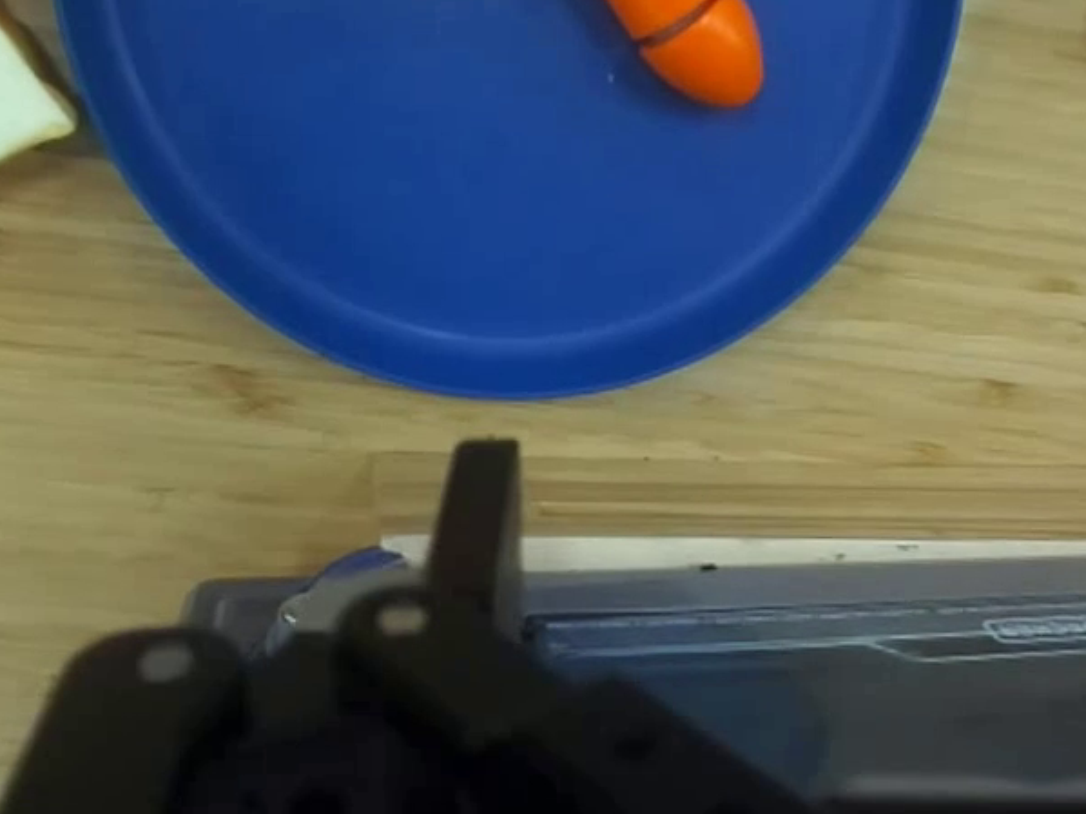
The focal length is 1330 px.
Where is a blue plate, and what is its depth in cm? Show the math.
Location: (414, 155)
Endpoints: (64, 34), (954, 34)
Span in pixels = 954 − 64 = 890 px
Real span ≈ 24.0 cm
Depth = focal length × real span / span in pixels = 1330 × 24.0 / 890 = 35.9 cm
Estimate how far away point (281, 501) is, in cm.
39.5
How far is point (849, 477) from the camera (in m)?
0.430
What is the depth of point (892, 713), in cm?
30.3
